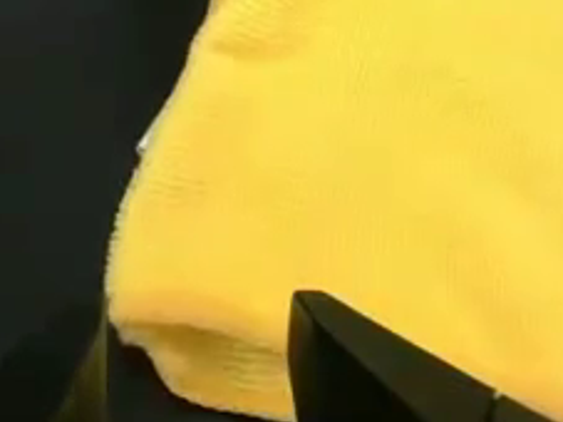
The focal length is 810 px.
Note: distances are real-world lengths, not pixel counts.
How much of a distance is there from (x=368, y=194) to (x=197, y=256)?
0.132 ft

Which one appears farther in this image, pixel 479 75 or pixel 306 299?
pixel 479 75

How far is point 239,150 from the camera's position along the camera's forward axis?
6.78 inches

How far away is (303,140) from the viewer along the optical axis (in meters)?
0.178

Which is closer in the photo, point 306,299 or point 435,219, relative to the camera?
point 306,299

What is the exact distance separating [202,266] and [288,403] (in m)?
0.032

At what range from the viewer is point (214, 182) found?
0.547 feet

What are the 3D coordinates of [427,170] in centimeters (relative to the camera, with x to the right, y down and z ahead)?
(3.0, -0.9, 18.2)

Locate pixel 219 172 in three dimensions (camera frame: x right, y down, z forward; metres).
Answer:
(-0.013, -0.008, 0.168)

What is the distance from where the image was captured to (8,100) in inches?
7.90

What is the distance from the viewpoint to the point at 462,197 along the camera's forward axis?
180 millimetres

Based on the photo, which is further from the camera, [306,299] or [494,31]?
[494,31]

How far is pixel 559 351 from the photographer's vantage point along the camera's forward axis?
0.166 m

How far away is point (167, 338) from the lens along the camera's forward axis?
161 millimetres

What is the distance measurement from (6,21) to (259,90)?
0.083 meters

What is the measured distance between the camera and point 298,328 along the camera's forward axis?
0.335 ft

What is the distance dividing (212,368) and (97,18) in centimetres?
10.6

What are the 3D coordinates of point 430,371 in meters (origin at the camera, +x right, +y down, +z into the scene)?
(0.014, 0.016, 0.086)

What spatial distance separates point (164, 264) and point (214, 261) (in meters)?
0.010

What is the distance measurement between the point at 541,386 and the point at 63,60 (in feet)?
0.445

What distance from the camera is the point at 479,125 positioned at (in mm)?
189
